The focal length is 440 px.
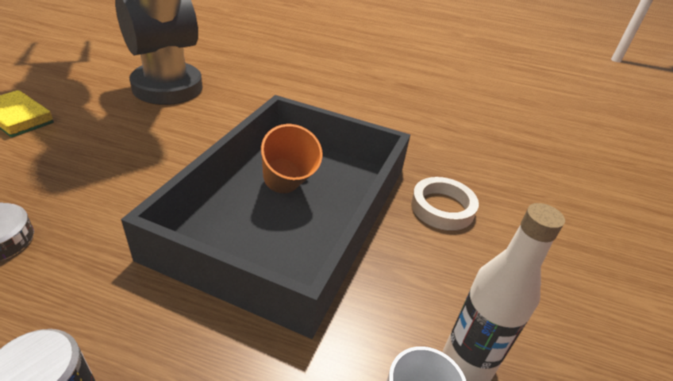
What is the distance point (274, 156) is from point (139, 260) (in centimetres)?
25.4

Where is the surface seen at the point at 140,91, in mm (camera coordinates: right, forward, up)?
(-388, 877, 196)

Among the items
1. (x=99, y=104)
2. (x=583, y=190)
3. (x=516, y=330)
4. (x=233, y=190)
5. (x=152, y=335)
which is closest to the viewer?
(x=516, y=330)

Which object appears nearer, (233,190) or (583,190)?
(233,190)

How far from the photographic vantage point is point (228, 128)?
84.8 centimetres

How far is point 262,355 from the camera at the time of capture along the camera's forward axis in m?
0.49

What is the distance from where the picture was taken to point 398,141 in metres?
0.73

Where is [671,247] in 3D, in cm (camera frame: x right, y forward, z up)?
(53.0, 70.1, -9.0)

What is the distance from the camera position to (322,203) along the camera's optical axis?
0.70m

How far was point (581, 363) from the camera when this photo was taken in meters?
0.52

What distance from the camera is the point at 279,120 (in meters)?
0.82

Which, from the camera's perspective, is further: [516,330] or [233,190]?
[233,190]

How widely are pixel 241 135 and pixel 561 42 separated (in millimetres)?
1194

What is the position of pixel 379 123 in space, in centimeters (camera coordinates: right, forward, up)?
(9.0, 91.6, 13.9)

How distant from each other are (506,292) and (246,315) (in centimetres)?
30.0

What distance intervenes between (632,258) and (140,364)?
696 millimetres

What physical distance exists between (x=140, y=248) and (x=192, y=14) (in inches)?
19.54

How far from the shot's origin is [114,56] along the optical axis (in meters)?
1.04

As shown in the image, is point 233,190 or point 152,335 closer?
point 152,335

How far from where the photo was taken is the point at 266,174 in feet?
2.17

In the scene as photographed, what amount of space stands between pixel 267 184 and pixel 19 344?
1.300 feet

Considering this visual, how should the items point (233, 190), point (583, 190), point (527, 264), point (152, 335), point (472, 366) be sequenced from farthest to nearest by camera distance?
point (583, 190), point (233, 190), point (152, 335), point (472, 366), point (527, 264)

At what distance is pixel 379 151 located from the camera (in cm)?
77.6
